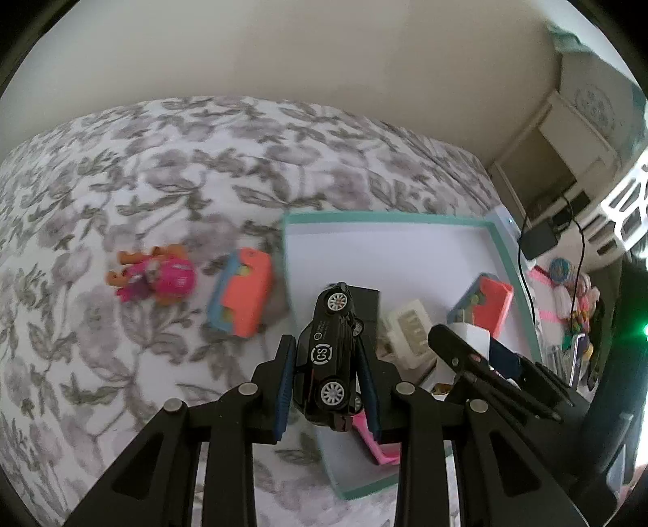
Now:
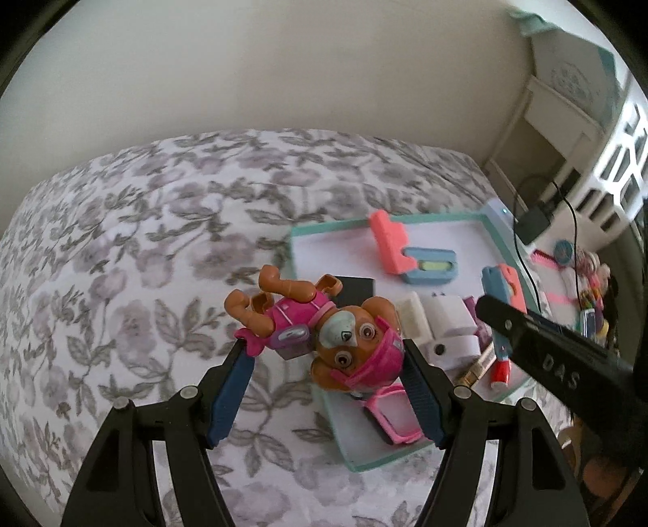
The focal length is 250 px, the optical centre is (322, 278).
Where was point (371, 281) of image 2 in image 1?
[376, 292]
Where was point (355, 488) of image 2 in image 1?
[339, 509]
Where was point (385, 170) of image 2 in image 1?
[392, 159]
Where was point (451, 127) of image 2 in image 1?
[462, 124]
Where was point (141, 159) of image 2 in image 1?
[123, 120]
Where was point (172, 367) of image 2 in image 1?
[137, 371]
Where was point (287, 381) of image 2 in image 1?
hidden
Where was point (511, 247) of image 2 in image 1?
[514, 260]
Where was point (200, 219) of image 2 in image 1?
[179, 193]
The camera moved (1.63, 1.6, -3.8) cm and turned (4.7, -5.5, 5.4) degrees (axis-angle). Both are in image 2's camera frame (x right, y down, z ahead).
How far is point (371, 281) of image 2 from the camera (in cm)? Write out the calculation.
Match in image 1: (376, 292)
Lens distortion: small
Corrected for the turn = (376, 292) rotated by (-4.7, 5.5, -5.4) degrees = (404, 307)
Disparity in x = 404 - 371 = 33 px
Pixels from centre = 404 - 322 = 82 px
Depth = (focal length × move right - pixels from centre × move ahead) / disparity = (250 × 1.63 - 82 × (-3.8)) / 33 = (407.5 - (-311.6)) / 33 = 719.1 / 33 = 21.8 cm
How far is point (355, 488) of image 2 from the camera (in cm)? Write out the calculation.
Match in image 1: (339, 509)
Lens distortion: too large to triangulate
Depth ≈ 15.9 cm
